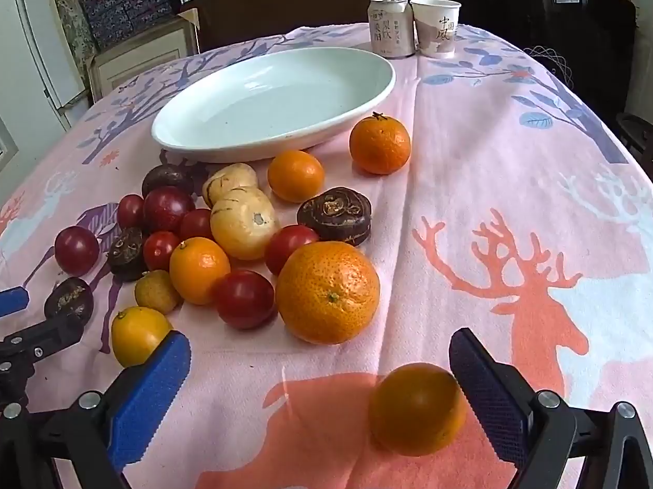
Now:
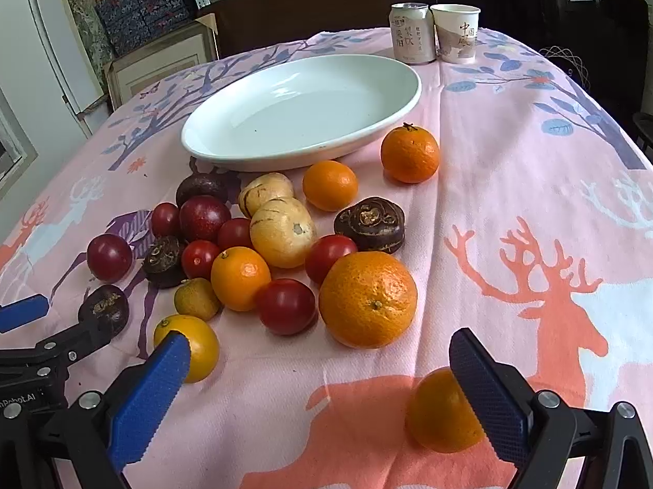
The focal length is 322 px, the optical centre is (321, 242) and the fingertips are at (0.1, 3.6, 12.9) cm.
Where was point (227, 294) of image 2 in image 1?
[185, 285]
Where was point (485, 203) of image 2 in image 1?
[457, 194]
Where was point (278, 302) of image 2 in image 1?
[235, 294]
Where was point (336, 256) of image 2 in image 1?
[296, 247]
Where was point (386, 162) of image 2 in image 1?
[354, 152]
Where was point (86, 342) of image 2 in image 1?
[55, 339]
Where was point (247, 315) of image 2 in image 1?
[205, 308]
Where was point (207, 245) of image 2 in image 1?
[168, 236]
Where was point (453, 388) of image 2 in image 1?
[420, 386]
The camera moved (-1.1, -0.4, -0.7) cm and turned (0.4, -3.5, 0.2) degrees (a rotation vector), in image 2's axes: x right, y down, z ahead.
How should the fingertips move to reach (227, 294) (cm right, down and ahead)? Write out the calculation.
In image 1: (185, 285)
Lens distortion: too large to triangulate
Depth ~ 17.1 cm
Right of the camera ~ -5.2 cm
Down from the camera ~ 2.9 cm
Offset = (right, down, depth) - fingertips = (-5.2, 2.9, 17.1) - (0.1, 3.6, 12.9) = (-5.3, -0.7, 4.2) cm
Would the fingertips close on that exact spot? no
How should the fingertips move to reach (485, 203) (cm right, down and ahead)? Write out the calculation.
In image 1: (457, 194)
Lens distortion: too large to triangulate
Depth ~ 20.1 cm
Right of the camera ~ 11.4 cm
Down from the camera ~ -2.7 cm
Offset = (right, down, depth) - fingertips = (11.4, -2.7, 20.1) - (0.1, 3.6, 12.9) = (11.3, -6.3, 7.2) cm
Would the fingertips close on that exact spot? no
